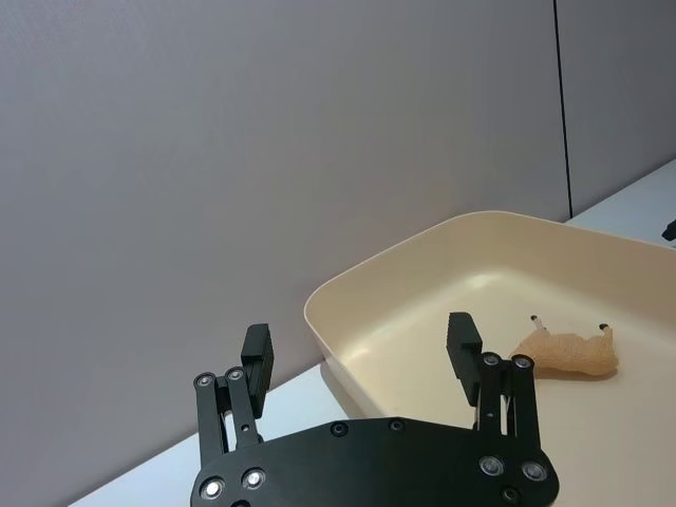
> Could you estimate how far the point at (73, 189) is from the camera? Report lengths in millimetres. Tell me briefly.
Along the camera's viewing axis, the point at (73, 189) is 289 millimetres out.
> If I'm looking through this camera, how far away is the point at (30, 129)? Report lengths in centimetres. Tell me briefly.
In camera coordinates, the point at (30, 129) has a depth of 26.9 centimetres.
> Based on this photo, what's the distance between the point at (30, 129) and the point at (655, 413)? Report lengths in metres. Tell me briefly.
The 3D distance between the point at (30, 129) and the point at (655, 413) comes to 0.455 metres.
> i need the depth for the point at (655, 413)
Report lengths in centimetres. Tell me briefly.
In this image, the depth of the point at (655, 413) is roughly 27.7 centimetres.
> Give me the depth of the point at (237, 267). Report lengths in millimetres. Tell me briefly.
From the viewpoint of this photo, the point at (237, 267) is 360 millimetres away.
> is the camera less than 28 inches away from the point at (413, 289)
Yes
